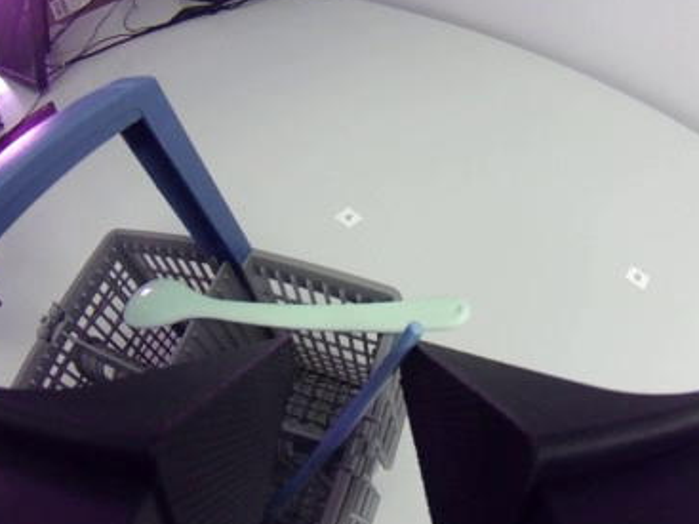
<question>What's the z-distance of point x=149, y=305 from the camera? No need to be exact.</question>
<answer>7 in</answer>
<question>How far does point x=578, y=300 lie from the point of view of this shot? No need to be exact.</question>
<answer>11 in</answer>
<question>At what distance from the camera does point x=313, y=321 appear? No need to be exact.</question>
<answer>6 in</answer>
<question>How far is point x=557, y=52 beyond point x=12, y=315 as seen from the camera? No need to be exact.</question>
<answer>6 in</answer>
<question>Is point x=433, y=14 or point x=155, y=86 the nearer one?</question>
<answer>point x=155, y=86</answer>
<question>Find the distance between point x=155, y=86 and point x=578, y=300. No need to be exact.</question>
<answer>11 in</answer>
